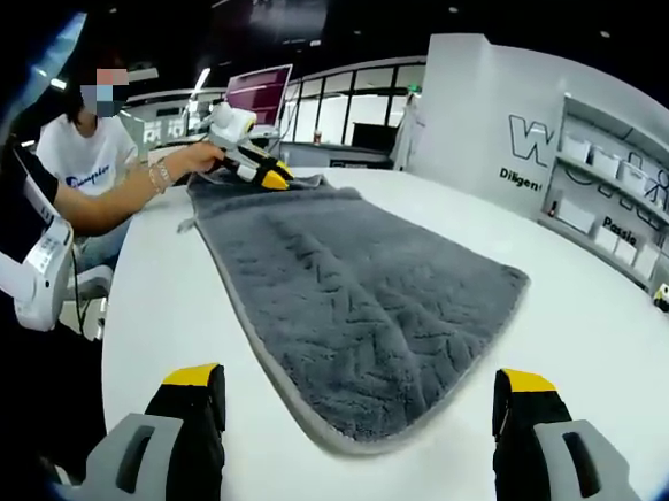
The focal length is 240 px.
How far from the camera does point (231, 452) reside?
0.082 metres

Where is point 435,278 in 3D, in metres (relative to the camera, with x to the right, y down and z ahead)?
(0.106, 0.029, 0.241)

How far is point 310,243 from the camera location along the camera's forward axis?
0.277 meters

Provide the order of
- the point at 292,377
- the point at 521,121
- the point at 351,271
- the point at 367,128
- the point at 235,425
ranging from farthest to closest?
the point at 367,128
the point at 521,121
the point at 351,271
the point at 292,377
the point at 235,425

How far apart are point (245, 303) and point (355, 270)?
0.111 metres

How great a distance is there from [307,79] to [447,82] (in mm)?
3917

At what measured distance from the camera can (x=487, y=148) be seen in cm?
206.9

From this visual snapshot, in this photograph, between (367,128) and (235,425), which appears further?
(367,128)

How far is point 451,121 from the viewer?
2237mm

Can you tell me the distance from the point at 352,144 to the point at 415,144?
1565 mm

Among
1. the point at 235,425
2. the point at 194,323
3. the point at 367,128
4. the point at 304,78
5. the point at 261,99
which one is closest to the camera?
the point at 235,425

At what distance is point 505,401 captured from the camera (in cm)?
6.7

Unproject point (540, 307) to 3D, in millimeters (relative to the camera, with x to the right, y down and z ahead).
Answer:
(256, 69, 216)

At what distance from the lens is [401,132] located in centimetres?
241.6

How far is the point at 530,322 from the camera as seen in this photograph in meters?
0.192

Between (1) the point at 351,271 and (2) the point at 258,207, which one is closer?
(1) the point at 351,271

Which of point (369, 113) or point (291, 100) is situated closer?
point (369, 113)

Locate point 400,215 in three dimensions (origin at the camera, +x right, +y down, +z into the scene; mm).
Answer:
(128, -69, 460)

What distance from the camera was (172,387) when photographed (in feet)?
0.232

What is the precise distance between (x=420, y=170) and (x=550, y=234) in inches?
86.65

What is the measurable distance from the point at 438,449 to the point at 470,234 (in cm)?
41.1

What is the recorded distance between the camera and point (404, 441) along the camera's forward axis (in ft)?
0.313

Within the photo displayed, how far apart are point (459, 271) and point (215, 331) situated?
10.13 inches
